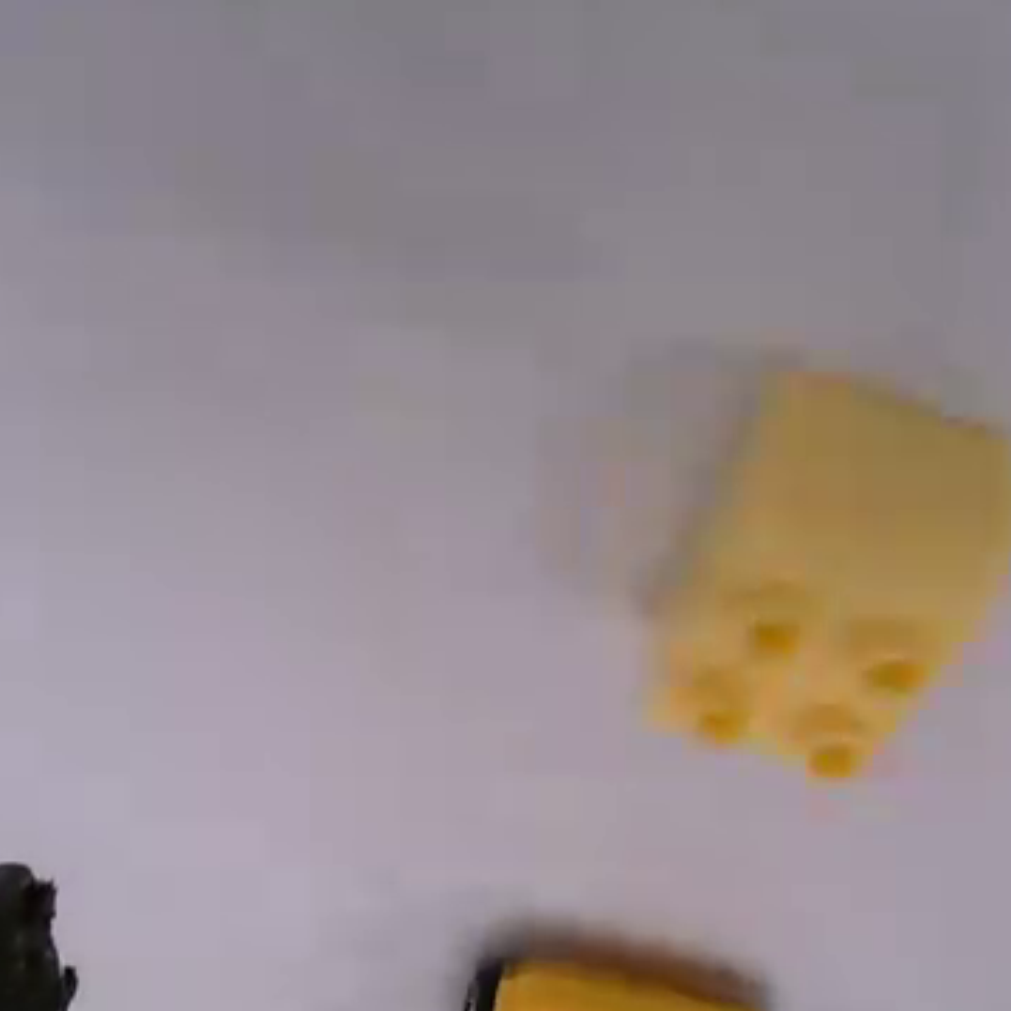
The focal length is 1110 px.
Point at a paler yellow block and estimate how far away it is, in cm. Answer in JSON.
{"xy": [857, 536], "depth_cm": 12.7}
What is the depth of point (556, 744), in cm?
17.7
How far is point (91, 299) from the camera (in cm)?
13.6
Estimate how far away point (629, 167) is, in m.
0.12
